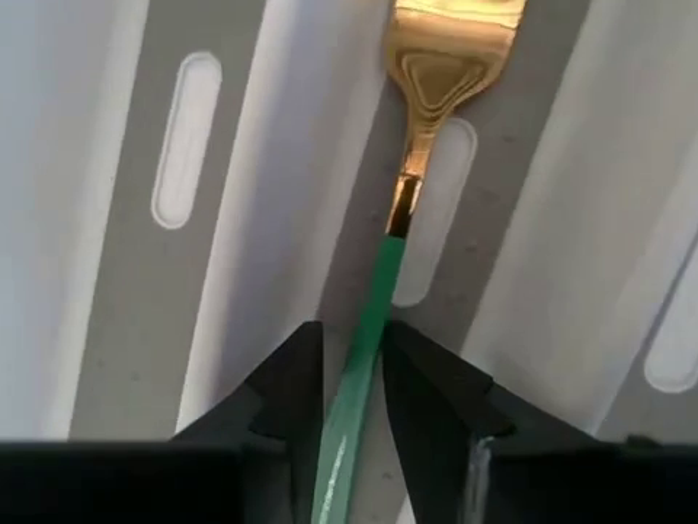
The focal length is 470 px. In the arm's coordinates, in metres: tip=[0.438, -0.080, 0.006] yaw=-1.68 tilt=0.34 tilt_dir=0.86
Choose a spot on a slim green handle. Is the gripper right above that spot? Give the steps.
Slim green handle: at (375, 297)
Going straight down, the gripper lands at: (358, 341)
Gap right in the image ≈ 0.005 m
Gap up in the image ≈ 0.013 m
Image right, in the arm's axes = (cos(yaw), sin(yaw)) = (cos(-1.68), sin(-1.68)) = (-0.109, -0.994)
Image up, in the arm's axes = (-sin(yaw), cos(yaw)) = (0.994, -0.109)
Move = gap right × image right + gap up × image up = 0.005 × (-0.109, -0.994) + 0.013 × (0.994, -0.109) = (0.012, -0.006) m
Goal = tip + move = (0.438, -0.080) + (0.012, -0.006) = (0.450, -0.086) m
Distance to move = √(0.012² + (-0.006)²) = 0.013 m
Lined up (within 0.02 m)? 0.013 < 0.02, so yes
